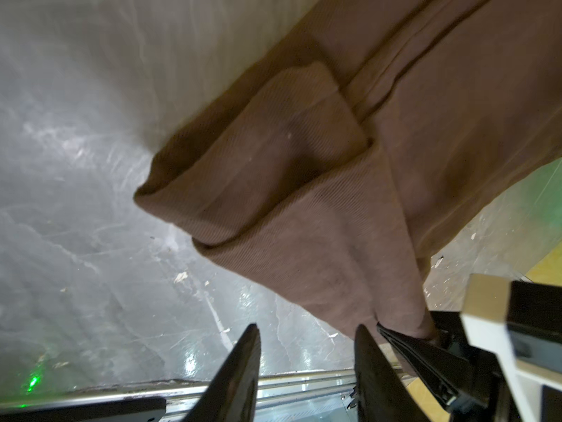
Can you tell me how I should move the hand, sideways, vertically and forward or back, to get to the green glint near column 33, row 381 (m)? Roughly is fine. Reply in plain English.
Getting the fingertips onto the green glint near column 33, row 381 requires moving 0.18 metres left, 0.08 metres down and 0.03 metres forward.
